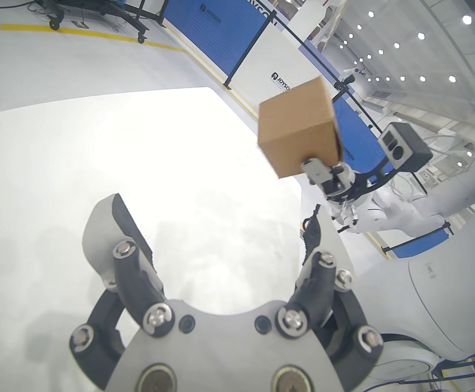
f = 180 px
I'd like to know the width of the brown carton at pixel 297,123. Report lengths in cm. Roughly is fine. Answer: It's about 8 cm across.
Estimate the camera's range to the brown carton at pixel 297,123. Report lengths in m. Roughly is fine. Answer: It's about 0.19 m away.
